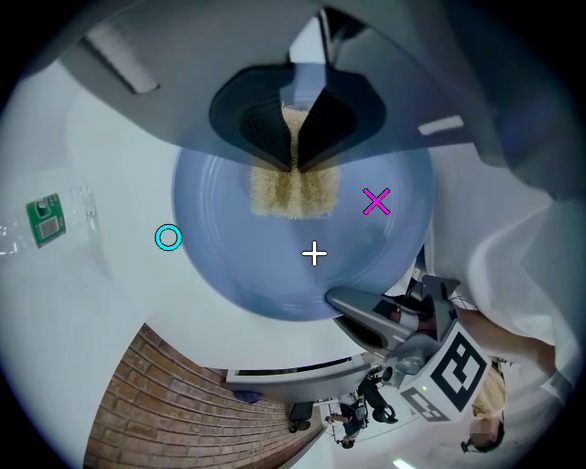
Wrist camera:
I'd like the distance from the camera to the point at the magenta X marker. Close to 0.144 metres.
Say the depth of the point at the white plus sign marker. Maybe 0.163 metres.
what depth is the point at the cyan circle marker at It's 0.144 metres away.
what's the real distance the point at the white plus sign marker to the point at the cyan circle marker I'd say 0.191 metres.
